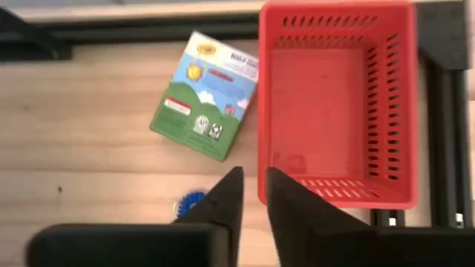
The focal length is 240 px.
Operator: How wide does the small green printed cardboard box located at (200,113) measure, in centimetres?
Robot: 7.1 cm.
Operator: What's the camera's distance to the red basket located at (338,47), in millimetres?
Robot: 214 mm.
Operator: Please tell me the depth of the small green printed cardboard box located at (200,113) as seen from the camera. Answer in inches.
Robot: 8.2 in.
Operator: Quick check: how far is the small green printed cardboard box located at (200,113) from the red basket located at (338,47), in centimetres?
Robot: 13.6 cm.
